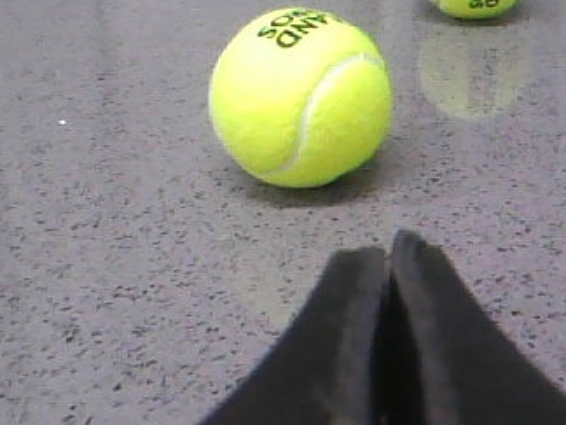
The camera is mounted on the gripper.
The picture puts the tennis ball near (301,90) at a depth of 0.30 m.
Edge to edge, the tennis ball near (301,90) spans 0.07 m.
